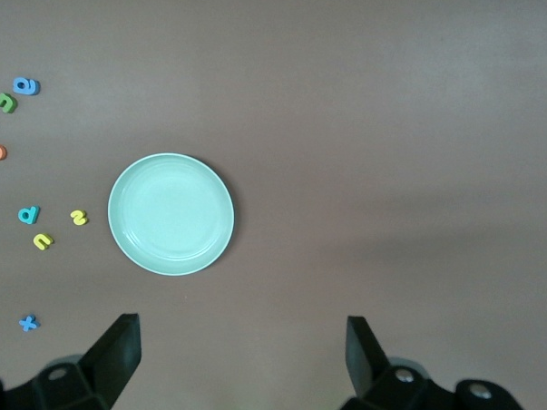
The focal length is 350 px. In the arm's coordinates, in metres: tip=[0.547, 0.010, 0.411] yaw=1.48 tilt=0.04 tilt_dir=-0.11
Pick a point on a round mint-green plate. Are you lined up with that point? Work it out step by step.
Round mint-green plate: at (170, 203)
Going straight down, the gripper lands at: (260, 193)
Error right in the picture ≈ -0.147 m
Error up in the picture ≈ -0.013 m
Picture right, in the arm's axes = (cos(yaw), sin(yaw)) = (cos(1.48), sin(1.48)) = (0.091, 0.996)
Picture up, in the arm's axes = (-sin(yaw), cos(yaw)) = (-0.996, 0.091)
Move = error right × picture right + error up × picture up = -0.147 × (0.091, 0.996) + (-0.013) × (-0.996, 0.091) = (0.000, -0.148) m
Target = tip + move = (0.547, 0.010) + (0.000, -0.148) = (0.547, -0.138) m
Length of the move = √(0.000² + (-0.148)²) = 0.148 m
Lined up (within 0.02 m)? 0.148 ≥ 0.02, so no
